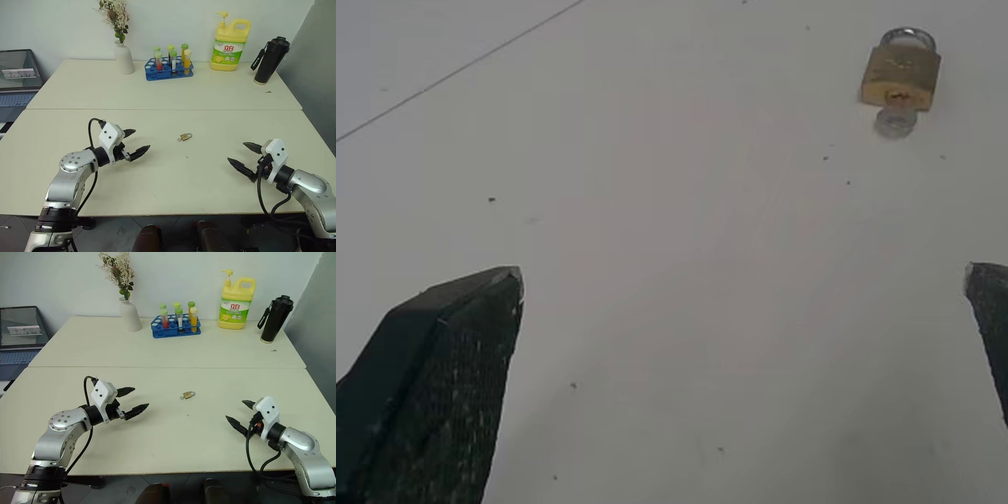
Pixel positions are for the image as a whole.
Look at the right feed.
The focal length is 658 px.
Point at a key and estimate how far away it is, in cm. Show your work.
Pixel: (899, 123)
Endpoints: (874, 122), (914, 127)
Span in the image = √((914 - 874)² + (127 - 122)²) = 40 px
Actual span ≈ 1.3 cm
Depth = focal length × actual span / span in the image = 658 × 1.3 / 40 = 21.4 cm
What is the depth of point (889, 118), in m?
0.216
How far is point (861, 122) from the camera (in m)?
0.216
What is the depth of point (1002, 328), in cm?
9.2
